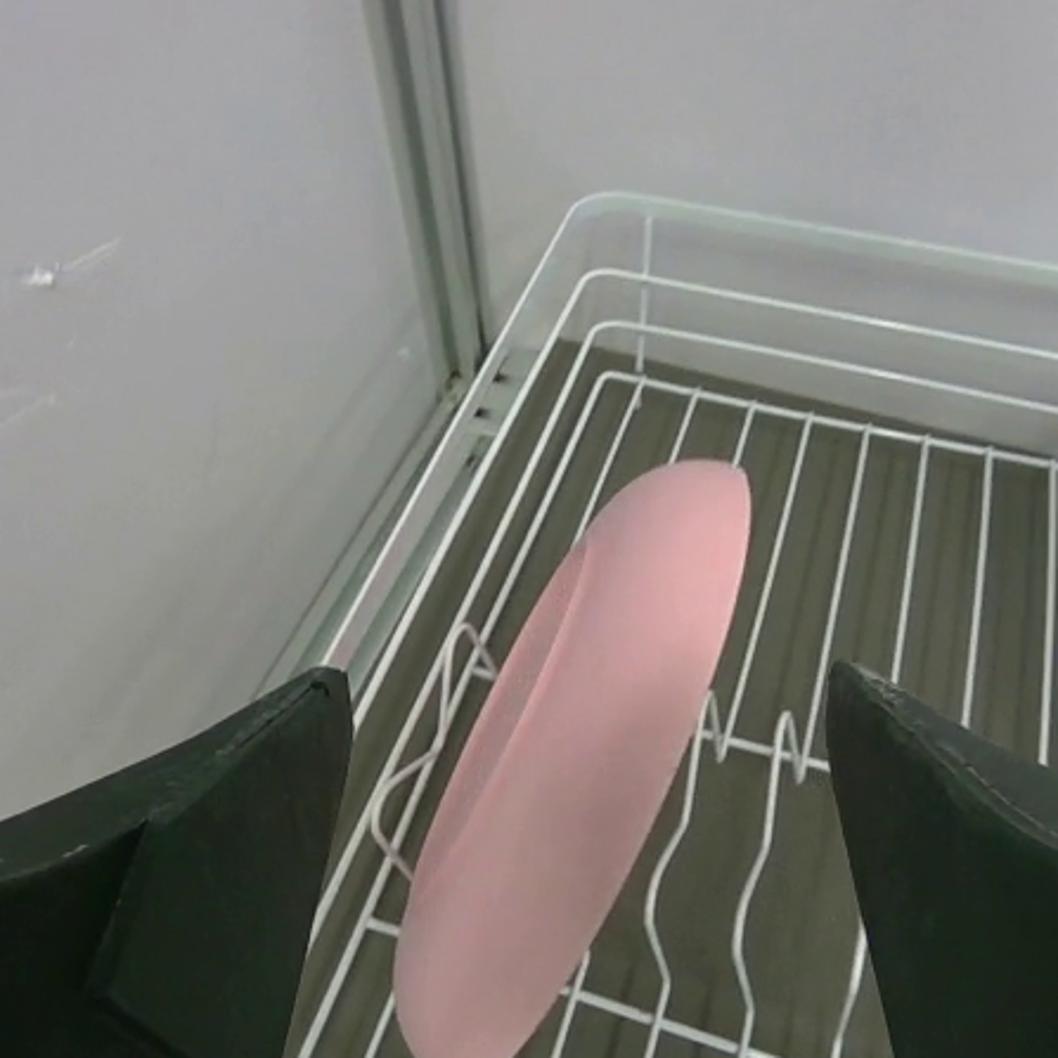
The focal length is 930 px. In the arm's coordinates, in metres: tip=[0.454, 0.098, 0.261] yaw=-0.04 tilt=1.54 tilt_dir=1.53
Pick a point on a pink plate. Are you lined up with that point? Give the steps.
Pink plate: pixel (583, 727)
Where the gripper would land if lowered vertically: (586, 845)
Offset right in the image: about 0.000 m
Offset up in the image: about 0.022 m
Image right, in the arm's axes = (cos(yaw), sin(yaw)) = (cos(-0.04), sin(-0.04)) = (0.999, -0.040)
Image up, in the arm's axes = (-sin(yaw), cos(yaw)) = (0.040, 0.999)
Move = offset right * image right + offset up * image up = 0.000 * (0.999, -0.040) + 0.022 * (0.040, 0.999) = (0.001, 0.022) m
New position = tip + move = (0.454, 0.098) + (0.001, 0.022) = (0.455, 0.120) m
Distance to move = sqrt(0.001^2 + 0.022^2) = 0.022 m
Lined up (within 0.02 m)? 0.022 >= 0.02, so no
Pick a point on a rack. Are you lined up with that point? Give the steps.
Rack: pixel (1047, 555)
Where the gripper would land if lowered vertically: (586, 845)
Offset right in the image: about 0.220 m
Offset up in the image: about 0.204 m
Image right, in the arm's axes = (cos(yaw), sin(yaw)) = (cos(-0.04), sin(-0.04)) = (0.999, -0.040)
Image up, in the arm's axes = (-sin(yaw), cos(yaw)) = (0.040, 0.999)
Move = offset right * image right + offset up * image up = 0.220 * (0.999, -0.040) + 0.204 * (0.040, 0.999) = (0.228, 0.195) m
New position = tip + move = (0.454, 0.098) + (0.228, 0.195) = (0.682, 0.293) m
Distance to move = sqrt(0.228^2 + 0.195^2) = 0.300 m
Lined up (within 0.02 m)? 0.300 >= 0.02, so no
